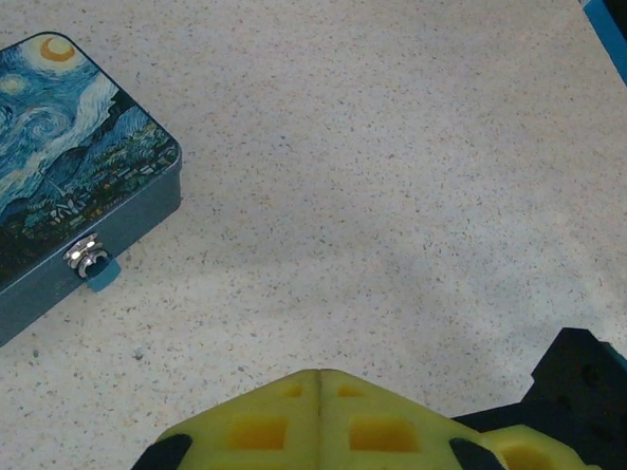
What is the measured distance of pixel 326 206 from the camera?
1.211 feet

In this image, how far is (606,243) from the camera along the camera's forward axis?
0.445 metres

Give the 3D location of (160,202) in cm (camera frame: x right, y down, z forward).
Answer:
(-10.8, -2.3, 29.0)

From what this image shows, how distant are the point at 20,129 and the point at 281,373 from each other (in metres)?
0.234

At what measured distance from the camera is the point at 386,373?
1.077 feet

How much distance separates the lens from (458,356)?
1.149 feet

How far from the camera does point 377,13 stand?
481mm

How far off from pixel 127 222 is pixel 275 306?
12.5 cm

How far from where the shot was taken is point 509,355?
363 mm

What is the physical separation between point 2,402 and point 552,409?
30.6 cm

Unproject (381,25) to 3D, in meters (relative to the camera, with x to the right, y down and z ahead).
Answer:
(0.078, -0.241, 0.474)

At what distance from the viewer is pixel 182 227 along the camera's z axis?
0.328m

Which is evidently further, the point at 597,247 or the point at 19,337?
the point at 597,247

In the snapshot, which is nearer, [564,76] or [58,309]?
[58,309]

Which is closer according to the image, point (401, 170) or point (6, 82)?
point (6, 82)

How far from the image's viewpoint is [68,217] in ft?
0.772

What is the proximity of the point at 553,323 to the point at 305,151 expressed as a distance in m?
0.287

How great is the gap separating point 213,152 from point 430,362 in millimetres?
258

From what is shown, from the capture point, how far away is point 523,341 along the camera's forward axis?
1.223 ft

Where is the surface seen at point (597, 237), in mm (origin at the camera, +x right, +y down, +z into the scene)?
(311, 2, 445)

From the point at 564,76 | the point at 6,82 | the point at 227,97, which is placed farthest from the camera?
the point at 564,76

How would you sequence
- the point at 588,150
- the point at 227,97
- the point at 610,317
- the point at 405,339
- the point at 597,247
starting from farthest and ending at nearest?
the point at 588,150, the point at 597,247, the point at 610,317, the point at 227,97, the point at 405,339

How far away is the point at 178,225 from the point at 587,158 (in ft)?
1.541
